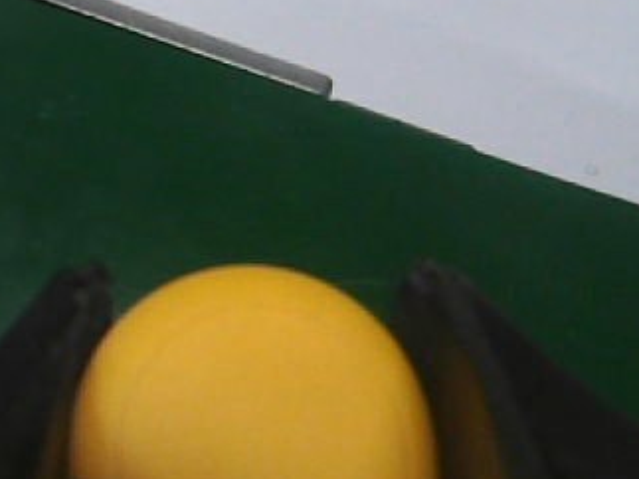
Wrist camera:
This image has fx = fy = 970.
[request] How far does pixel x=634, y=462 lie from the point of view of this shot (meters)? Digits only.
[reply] 0.08
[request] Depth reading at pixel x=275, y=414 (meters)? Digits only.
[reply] 0.10
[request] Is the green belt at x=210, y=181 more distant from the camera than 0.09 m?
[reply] yes
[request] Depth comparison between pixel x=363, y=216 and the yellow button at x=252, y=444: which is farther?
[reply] pixel x=363, y=216
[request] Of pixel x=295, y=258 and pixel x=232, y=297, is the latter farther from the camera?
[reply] no
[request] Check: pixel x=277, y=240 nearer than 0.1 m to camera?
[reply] no
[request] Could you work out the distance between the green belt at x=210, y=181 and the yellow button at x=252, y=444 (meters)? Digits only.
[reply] 0.09
